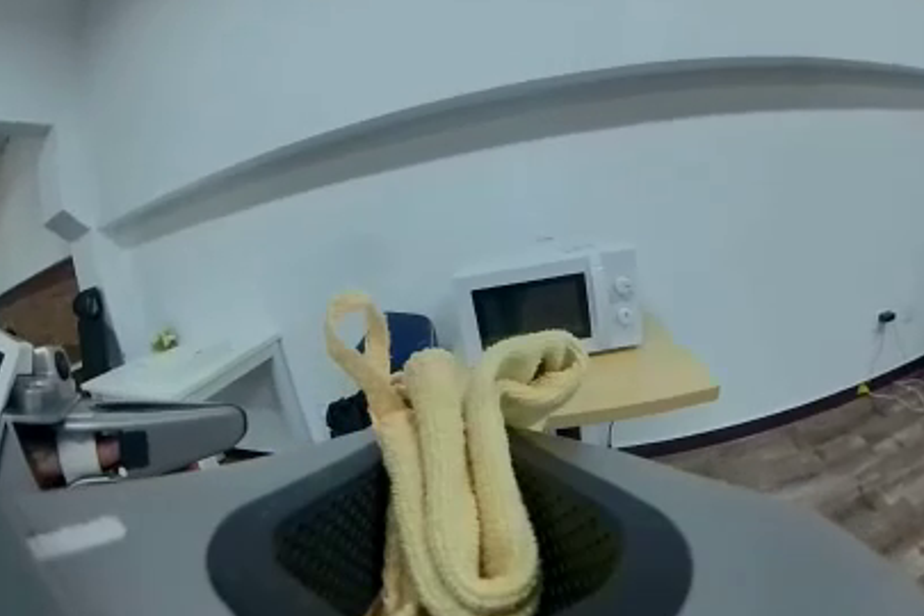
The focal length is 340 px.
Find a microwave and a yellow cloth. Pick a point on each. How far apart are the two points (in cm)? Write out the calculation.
Microwave: pixel (582, 290), depth ~ 77.8 cm
Yellow cloth: pixel (457, 404), depth ~ 8.4 cm
Offset in the image plane ~ 30.1 cm
Depth offset = 77.8 - 8.4 = 69.4 cm
Total distance = sqrt(offset in the image plane**2 + depth offset**2) = sqrt(30.1**2 + 69.4**2) = 75.6 cm
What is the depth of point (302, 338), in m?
1.45
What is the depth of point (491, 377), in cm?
8.6
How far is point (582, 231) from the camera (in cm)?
115.3
